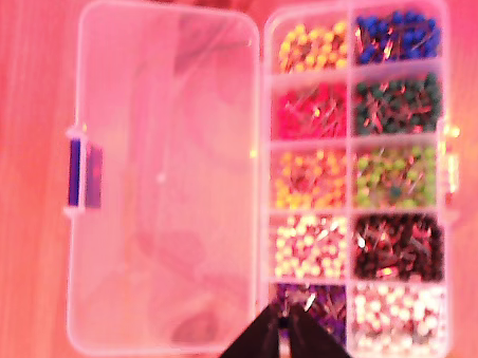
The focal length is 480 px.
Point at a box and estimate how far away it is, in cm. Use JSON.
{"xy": [190, 188], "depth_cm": 20.2}
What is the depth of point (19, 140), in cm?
23.2
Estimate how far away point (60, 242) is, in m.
0.221
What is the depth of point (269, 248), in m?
0.181
